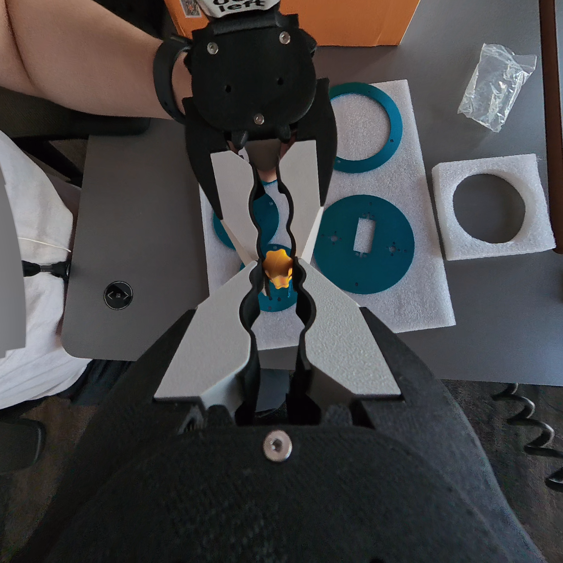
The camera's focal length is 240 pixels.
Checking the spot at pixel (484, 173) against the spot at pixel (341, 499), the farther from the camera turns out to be the spot at pixel (484, 173).
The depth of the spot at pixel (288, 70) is 134 millimeters.
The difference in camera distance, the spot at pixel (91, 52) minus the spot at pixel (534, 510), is -648 millimeters.
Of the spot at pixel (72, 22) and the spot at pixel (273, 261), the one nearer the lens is the spot at pixel (273, 261).
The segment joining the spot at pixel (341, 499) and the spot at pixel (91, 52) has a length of 379 millimeters.
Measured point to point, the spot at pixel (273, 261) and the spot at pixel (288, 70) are 109 millimeters apart.
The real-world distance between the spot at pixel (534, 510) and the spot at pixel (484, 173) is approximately 1341 millimeters.
